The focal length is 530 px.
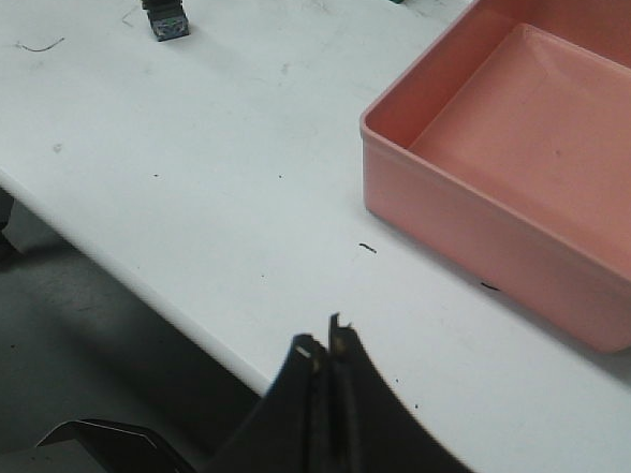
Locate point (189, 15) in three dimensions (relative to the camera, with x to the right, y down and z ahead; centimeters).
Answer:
(-13.5, -23.7, 56.7)

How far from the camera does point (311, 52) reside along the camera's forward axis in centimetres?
54.2

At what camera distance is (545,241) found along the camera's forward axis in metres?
0.32

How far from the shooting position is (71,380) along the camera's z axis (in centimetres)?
114.3

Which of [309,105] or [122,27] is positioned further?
[122,27]

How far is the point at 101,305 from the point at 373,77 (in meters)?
0.95

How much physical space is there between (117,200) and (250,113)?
146 mm

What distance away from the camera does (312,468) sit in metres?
0.07

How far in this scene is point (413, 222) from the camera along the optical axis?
40.6 centimetres

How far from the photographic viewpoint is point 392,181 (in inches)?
14.99

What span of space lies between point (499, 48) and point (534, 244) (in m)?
0.29

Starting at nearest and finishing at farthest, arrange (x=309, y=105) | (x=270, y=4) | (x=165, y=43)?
(x=309, y=105)
(x=165, y=43)
(x=270, y=4)

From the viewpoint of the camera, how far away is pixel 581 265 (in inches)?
12.48

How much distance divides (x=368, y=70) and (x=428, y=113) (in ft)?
0.32

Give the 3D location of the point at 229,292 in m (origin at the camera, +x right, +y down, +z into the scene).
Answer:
(-0.066, 0.042, 0.402)

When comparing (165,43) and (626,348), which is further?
(165,43)

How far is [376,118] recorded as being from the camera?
376 millimetres

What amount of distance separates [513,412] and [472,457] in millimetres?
43

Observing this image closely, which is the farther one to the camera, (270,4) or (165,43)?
(270,4)

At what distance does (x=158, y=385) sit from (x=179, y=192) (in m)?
0.81

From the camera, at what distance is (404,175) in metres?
0.36

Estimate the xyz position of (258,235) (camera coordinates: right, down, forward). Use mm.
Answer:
(-47, -1, 428)

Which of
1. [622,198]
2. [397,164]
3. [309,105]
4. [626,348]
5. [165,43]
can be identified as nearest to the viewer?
[397,164]
